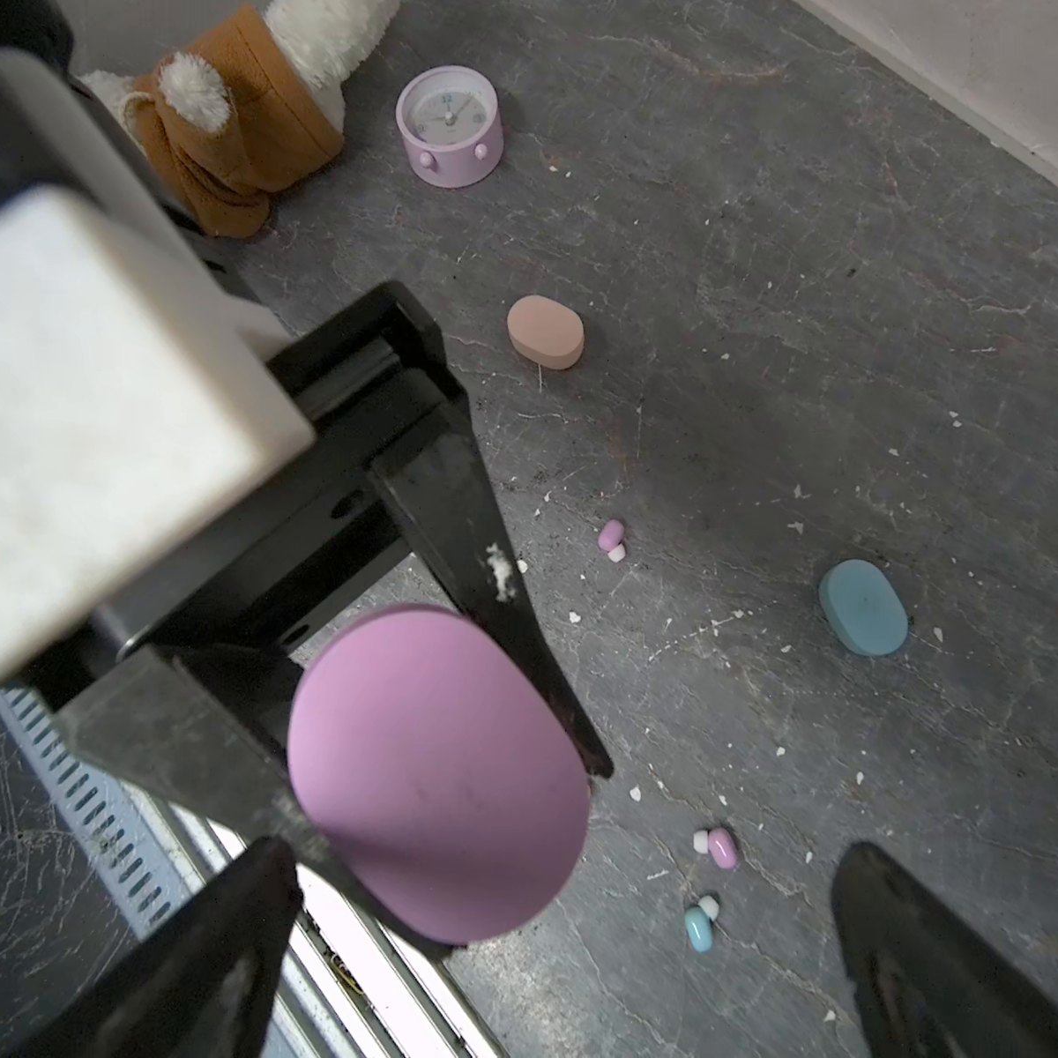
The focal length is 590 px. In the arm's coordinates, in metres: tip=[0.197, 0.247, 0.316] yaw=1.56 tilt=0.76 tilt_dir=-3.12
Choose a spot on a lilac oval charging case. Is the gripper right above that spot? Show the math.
Lilac oval charging case: at (436, 769)
Spot straight below the gripper: (563, 852)
Offset right in the picture ~ -0.021 m
Offset up in the picture ~ 0.014 m
Picture right, in the arm's axes = (cos(yaw), sin(yaw)) = (cos(1.56), sin(1.56)) = (0.011, 1.000)
Picture up, in the arm's axes = (-sin(yaw), cos(yaw)) = (-1.000, 0.011)
Move = offset right * picture right + offset up * picture up = -0.021 * (0.011, 1.000) + 0.014 * (-1.000, 0.011) = (-0.014, -0.021) m
Target = tip + move = (0.197, 0.247) + (-0.014, -0.021) = (0.183, 0.226) m
Distance to move = sqrt((-0.014)**2 + (-0.021)**2) = 0.025 m
Lined up (within 0.02 m)? 0.025 >= 0.02, so no
